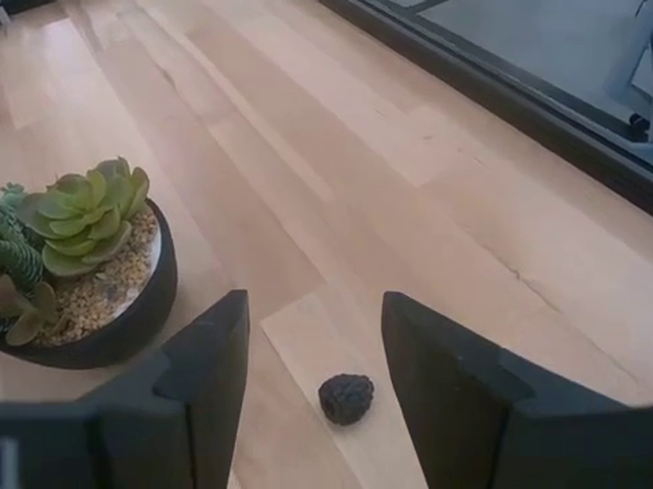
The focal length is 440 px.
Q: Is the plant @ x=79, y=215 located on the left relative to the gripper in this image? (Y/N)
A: Y
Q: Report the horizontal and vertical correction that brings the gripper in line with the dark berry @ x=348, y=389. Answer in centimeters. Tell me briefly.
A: 2.3 cm right and 8.4 cm down in the gripper frame.
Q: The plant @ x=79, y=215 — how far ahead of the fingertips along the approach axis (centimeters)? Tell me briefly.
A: Something like 10.8 cm.
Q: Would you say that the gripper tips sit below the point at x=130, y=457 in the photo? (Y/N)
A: N.
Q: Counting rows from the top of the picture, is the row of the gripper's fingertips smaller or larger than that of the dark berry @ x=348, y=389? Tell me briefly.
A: The row number is smaller for the gripper's fingertips.
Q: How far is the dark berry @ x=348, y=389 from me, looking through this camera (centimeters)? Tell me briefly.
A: I'd say 21.1 cm.
